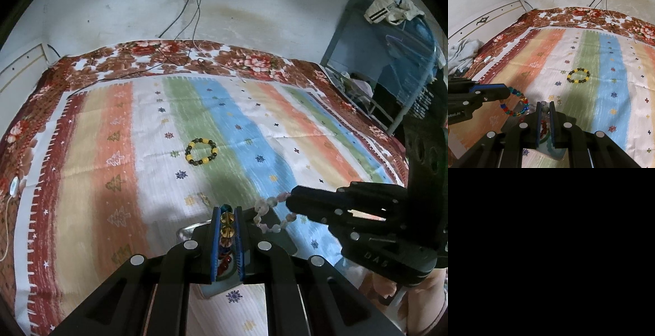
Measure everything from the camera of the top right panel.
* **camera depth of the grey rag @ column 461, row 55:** 17.6 inches.
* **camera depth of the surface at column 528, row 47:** 21.6 inches.
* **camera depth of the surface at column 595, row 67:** 14.9 inches.
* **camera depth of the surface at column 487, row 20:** 27.3 inches.
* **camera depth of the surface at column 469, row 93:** 3.7 inches.
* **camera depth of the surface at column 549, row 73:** 15.4 inches.
